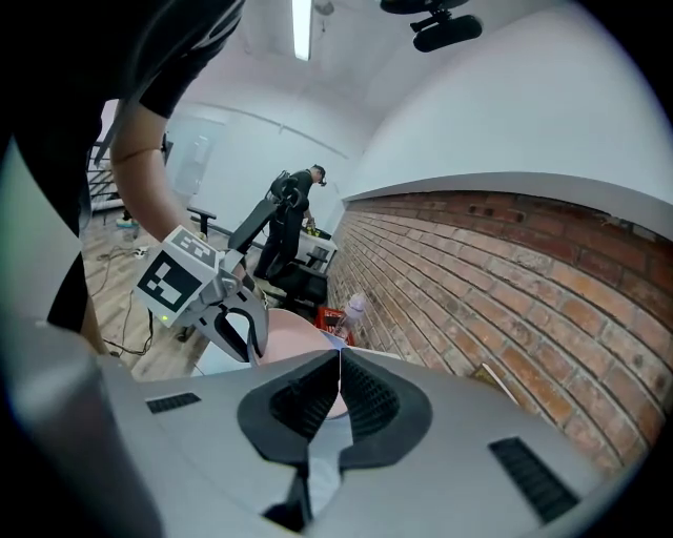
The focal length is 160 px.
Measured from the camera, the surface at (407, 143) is 3.2 feet away.
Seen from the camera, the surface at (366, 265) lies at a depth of 4.0 feet.
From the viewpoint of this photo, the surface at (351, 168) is 8.8 feet away.
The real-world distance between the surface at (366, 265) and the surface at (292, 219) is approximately 2.5 feet.
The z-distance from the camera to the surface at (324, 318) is 3.3 feet.
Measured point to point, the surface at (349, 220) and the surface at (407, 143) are 4.5 feet apart.
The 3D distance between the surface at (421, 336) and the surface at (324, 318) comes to 2.1 feet.
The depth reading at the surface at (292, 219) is 4.5 feet.
